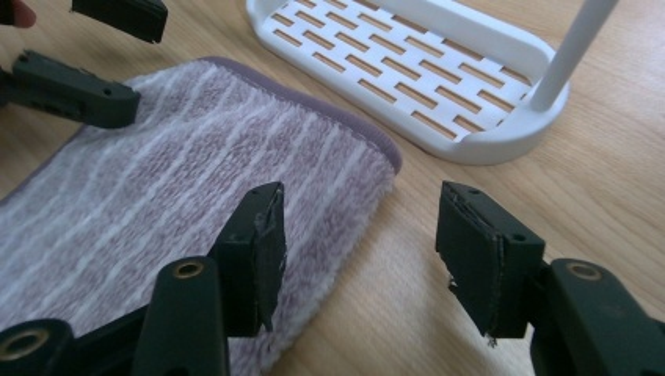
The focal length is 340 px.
What's the distance to the spot at (x=322, y=212) from the camera position? (in cm) A rough figure will do.
Answer: 12 cm
What's the distance to the spot at (x=566, y=270) from the camera position? (in cm) A rough figure will do.
Answer: 7 cm
What's the distance to the spot at (x=96, y=289) from the camera position? (in cm) A rough figure will do.
Answer: 13 cm
What's the distance to the spot at (x=653, y=121) from the camera position? (in cm) A rough figure will do.
Answer: 13 cm
